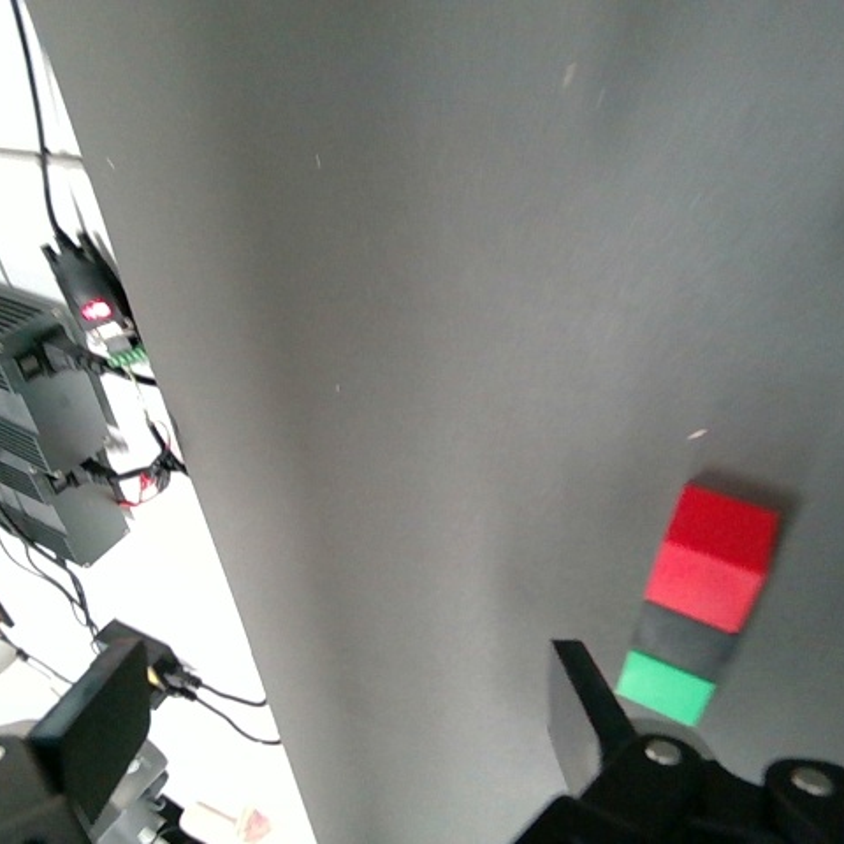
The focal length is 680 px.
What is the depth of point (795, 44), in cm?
17.7
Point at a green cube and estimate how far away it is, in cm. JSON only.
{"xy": [662, 686], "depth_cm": 28.9}
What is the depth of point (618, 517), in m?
0.296
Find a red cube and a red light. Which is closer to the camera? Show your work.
Red cube: pixel (713, 561), depth ≈ 24.5 cm
Red light: pixel (95, 308), depth ≈ 40.5 cm
Depths: 24.5 < 40.5
Closer: red cube
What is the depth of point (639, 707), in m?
0.363
